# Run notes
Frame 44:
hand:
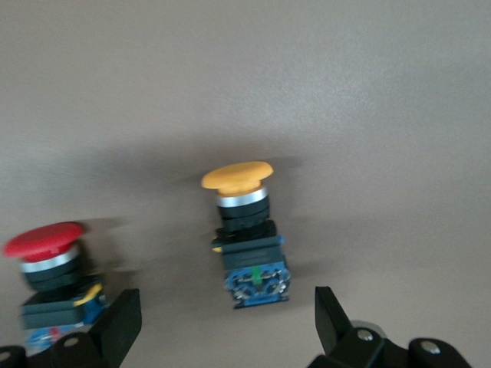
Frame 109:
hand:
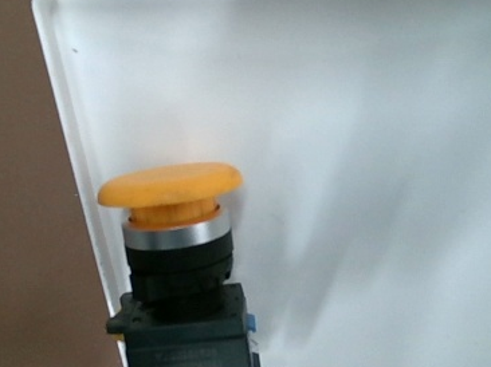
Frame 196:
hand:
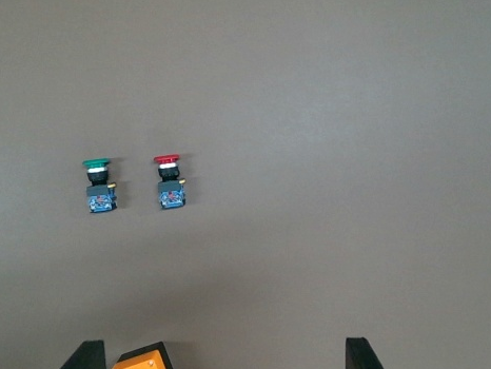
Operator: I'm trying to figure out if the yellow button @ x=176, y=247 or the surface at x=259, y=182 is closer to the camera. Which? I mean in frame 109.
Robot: It looks like the yellow button @ x=176, y=247 is nearer.
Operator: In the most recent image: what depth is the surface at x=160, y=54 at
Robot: Depth: 620mm.
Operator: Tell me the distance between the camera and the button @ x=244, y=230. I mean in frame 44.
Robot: 168mm.
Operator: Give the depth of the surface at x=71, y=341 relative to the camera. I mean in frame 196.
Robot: Around 641mm.
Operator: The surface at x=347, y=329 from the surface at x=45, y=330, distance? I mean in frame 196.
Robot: It comes to 479mm.
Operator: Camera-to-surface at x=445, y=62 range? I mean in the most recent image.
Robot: Maybe 614mm.
